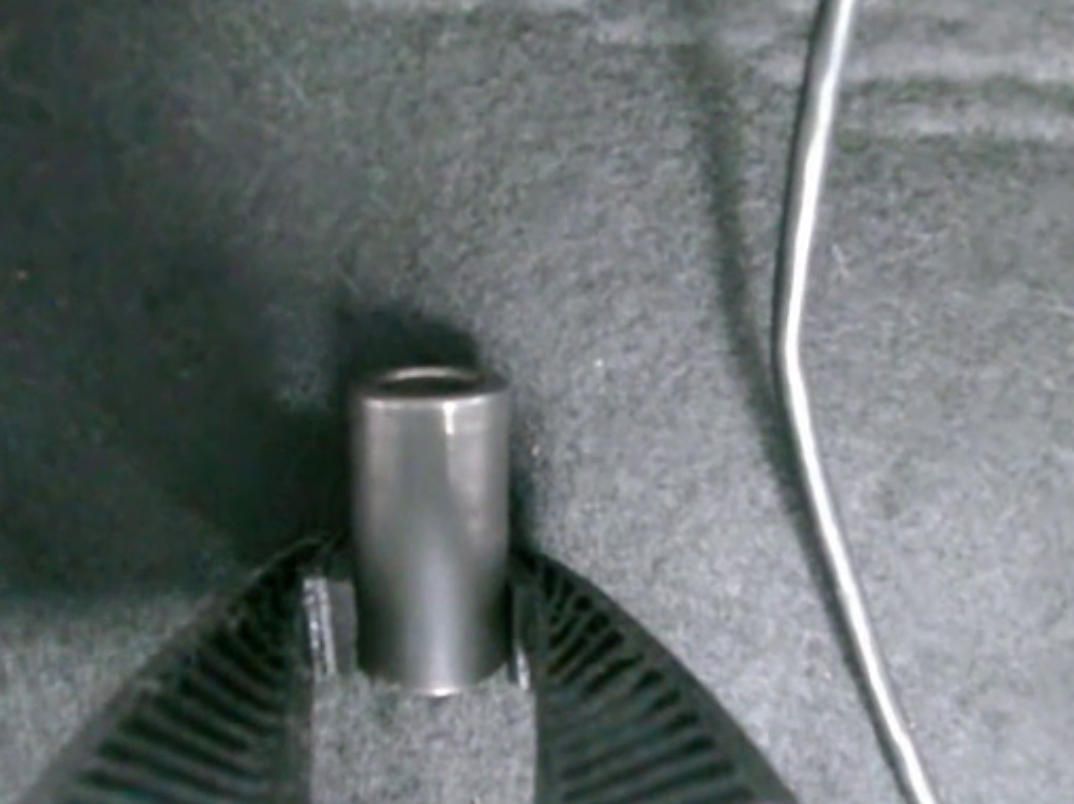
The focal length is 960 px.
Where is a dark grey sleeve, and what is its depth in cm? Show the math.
Pixel: (431, 525)
Edge pixels: (429, 365), (429, 694)
Apparent span = 694 - 365 = 329 px
Actual span ≈ 3.8 cm
Depth = focal length · actual span / apparent span = 960 · 3.8 / 329 = 11.1 cm
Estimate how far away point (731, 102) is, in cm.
11.9
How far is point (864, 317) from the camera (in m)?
0.12
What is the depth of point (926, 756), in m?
0.13
